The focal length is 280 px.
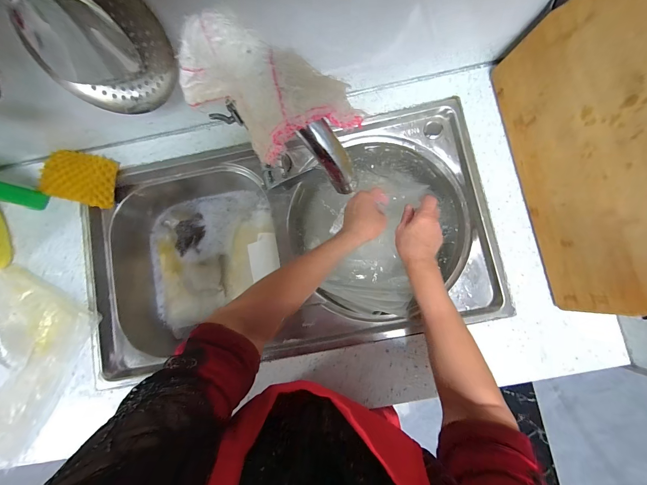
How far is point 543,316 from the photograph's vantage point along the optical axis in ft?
1.572

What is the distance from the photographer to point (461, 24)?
54.5 centimetres

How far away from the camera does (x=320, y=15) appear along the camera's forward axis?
58.0cm

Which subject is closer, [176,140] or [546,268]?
[546,268]

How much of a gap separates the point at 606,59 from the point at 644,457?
1451mm

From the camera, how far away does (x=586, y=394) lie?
43.38 inches

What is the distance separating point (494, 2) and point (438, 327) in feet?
1.897

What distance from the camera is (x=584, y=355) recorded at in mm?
466

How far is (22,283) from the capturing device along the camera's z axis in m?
0.481

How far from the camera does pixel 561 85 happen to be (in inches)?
16.11

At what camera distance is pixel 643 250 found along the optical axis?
1.152ft

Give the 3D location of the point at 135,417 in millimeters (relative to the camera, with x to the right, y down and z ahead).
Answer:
(-141, 131, 213)

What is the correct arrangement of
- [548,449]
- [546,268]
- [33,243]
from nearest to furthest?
[546,268] → [33,243] → [548,449]

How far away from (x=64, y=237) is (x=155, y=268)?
176 millimetres

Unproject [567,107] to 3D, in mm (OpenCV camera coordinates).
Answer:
(350, -193, 407)

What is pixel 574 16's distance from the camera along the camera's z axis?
1.220 feet

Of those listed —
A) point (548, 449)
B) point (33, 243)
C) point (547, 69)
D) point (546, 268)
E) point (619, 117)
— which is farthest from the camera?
point (548, 449)

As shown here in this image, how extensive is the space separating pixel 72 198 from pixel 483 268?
2.505 ft

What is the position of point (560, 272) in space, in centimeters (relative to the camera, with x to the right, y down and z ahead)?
(38.3, 4.9, 45.9)

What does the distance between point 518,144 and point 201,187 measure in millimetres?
677

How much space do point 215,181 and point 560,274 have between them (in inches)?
28.38

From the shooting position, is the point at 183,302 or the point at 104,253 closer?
the point at 104,253

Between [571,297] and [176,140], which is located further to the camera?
[176,140]
